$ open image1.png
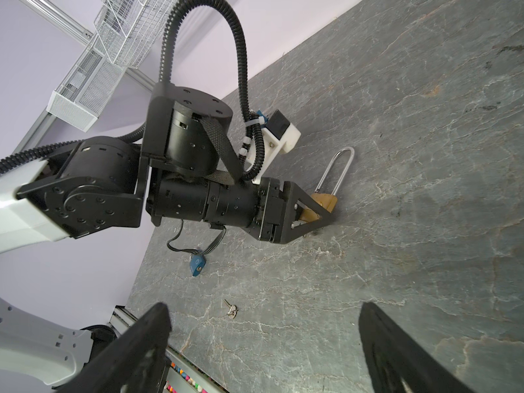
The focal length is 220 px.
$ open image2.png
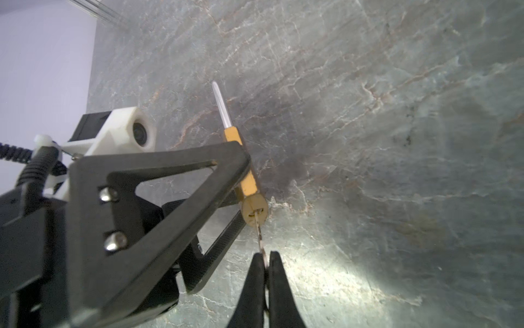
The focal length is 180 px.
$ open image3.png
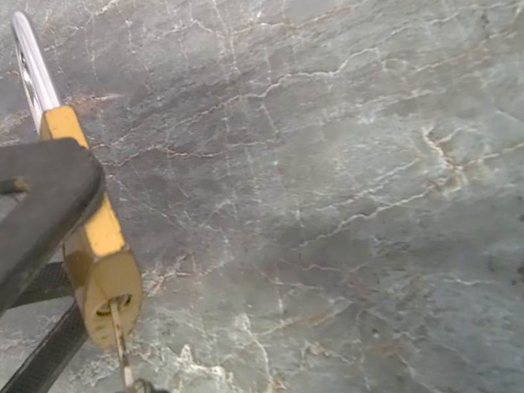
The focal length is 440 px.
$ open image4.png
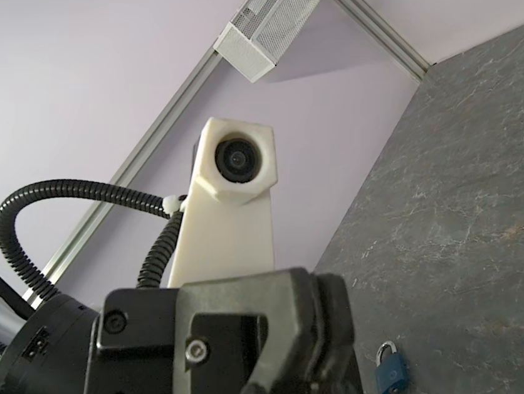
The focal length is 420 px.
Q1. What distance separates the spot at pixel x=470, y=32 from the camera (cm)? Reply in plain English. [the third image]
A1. Measured from the camera, the spot at pixel x=470, y=32 is 17.2 cm away.

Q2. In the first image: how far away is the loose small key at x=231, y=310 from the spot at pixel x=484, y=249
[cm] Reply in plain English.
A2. Taking depth into account, the spot at pixel x=484, y=249 and the loose small key at x=231, y=310 are 33.9 cm apart.

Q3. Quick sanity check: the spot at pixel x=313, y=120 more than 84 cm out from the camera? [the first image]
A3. No.

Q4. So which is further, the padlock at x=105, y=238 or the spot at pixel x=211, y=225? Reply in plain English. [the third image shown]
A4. From the camera's viewpoint, the farther of the padlock at x=105, y=238 and the spot at pixel x=211, y=225 is the spot at pixel x=211, y=225.

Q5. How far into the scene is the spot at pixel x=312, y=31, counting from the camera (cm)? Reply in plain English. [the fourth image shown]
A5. The spot at pixel x=312, y=31 has a depth from the camera of 89.5 cm.

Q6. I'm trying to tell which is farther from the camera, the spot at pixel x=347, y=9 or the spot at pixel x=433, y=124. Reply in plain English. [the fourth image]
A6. As for the spot at pixel x=347, y=9 and the spot at pixel x=433, y=124, the farther away is the spot at pixel x=347, y=9.

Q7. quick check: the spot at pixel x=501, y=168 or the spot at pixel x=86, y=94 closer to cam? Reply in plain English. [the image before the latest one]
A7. Of the spot at pixel x=86, y=94 and the spot at pixel x=501, y=168, the one nearer the lens is the spot at pixel x=501, y=168.

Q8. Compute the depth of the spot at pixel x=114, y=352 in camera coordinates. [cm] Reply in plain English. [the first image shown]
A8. Seen from the camera, the spot at pixel x=114, y=352 lies at a depth of 7.2 cm.

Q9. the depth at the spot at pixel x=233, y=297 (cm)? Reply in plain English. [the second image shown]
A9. From where the picture was taken, the spot at pixel x=233, y=297 is about 6.6 cm away.

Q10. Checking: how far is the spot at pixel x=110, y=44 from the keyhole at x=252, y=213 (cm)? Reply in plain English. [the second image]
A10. The distance of the spot at pixel x=110, y=44 from the keyhole at x=252, y=213 is about 62.3 cm.

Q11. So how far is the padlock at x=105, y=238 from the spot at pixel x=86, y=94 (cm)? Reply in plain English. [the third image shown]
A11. The Euclidean distance from the padlock at x=105, y=238 to the spot at pixel x=86, y=94 measures 13.7 cm.

